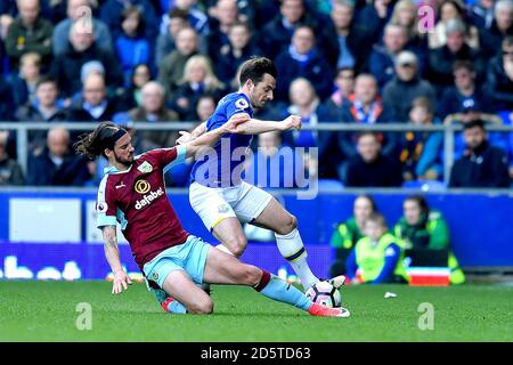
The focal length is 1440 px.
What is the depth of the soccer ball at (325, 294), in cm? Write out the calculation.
Endpoints: (305, 292), (341, 305)
Actual size ≈ 31.5 cm
Apparent size = sqrt((341 - 305)^2 + (305 - 292)^2) = 38 px
Distance = focal length * actual size / apparent size = 1440 * 31.5 / 38 = 1193.7 cm
